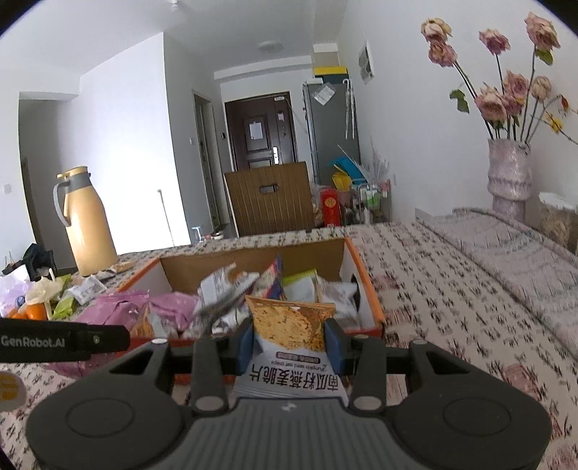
Tell me if point column 187, row 191 is nearer to the camera than 20 feet. Answer yes or no.
yes
At what distance from the camera does point column 164, row 220 appear? Use feet. No need to be exact.
approximately 9 feet
Give me the depth of point column 216, row 157. Use feet. No need to be exact.
approximately 13 feet
